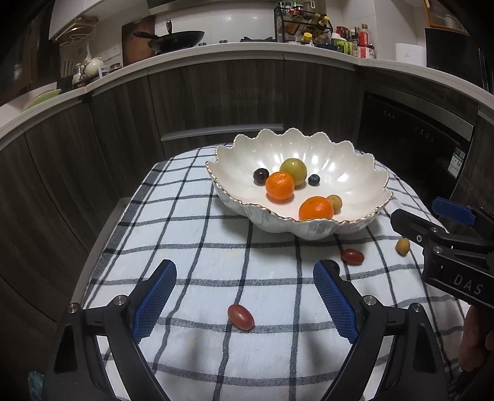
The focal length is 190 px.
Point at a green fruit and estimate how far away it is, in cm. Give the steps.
Position in the image: (294, 166)
Edge pixels: (285, 160), (305, 179)
Size in the image = √((305 - 285)² + (179 - 160)²) = 28 px
Actual size ≈ 4.5 cm
Distance from the camera = focal length · actual size / size in the image = 190 · 4.5 / 28 = 30.5 cm
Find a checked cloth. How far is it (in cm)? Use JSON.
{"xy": [290, 357], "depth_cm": 12.6}
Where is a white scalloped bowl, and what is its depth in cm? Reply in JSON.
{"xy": [349, 174], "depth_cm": 30.7}
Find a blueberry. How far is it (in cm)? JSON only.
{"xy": [314, 179], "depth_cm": 30.7}
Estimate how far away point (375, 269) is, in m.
0.18
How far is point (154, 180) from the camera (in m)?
0.35
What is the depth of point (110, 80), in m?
0.54
